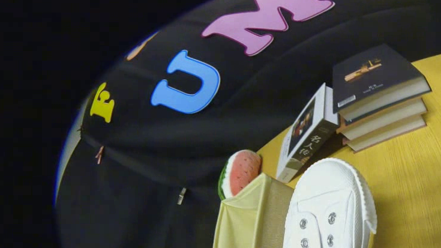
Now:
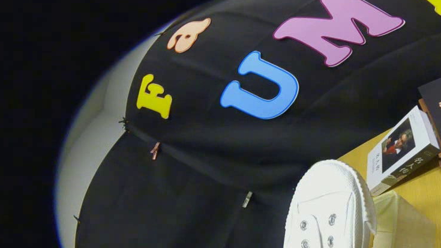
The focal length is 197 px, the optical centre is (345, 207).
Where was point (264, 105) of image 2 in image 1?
[188, 100]
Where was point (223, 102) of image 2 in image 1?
[153, 102]
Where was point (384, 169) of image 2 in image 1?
[289, 152]
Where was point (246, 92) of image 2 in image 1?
[173, 89]
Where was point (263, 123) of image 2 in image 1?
[188, 118]
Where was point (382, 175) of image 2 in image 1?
[287, 159]
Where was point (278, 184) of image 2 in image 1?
[206, 178]
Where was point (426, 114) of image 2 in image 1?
[331, 90]
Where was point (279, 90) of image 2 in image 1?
[202, 84]
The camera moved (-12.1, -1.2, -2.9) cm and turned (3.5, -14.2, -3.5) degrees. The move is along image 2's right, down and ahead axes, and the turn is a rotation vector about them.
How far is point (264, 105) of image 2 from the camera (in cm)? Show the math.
Same point in image 1: (188, 100)
Lens distortion: too large to triangulate
Depth ~ 65.5 cm
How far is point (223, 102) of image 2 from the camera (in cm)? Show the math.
Same point in image 1: (153, 102)
Lens distortion: too large to triangulate
Depth ~ 60.9 cm
